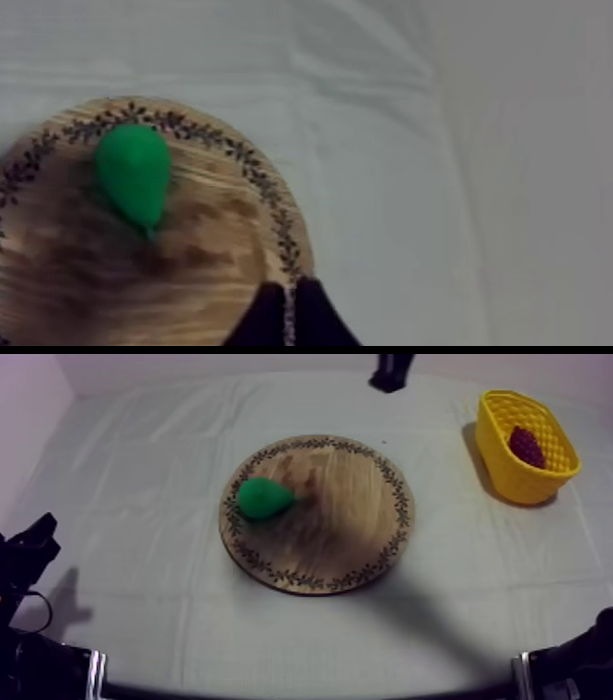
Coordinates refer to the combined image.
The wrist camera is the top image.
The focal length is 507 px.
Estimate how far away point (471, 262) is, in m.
0.582
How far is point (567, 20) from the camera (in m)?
0.493
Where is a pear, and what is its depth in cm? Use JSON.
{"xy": [134, 172], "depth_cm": 36.5}
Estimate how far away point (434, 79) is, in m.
0.618
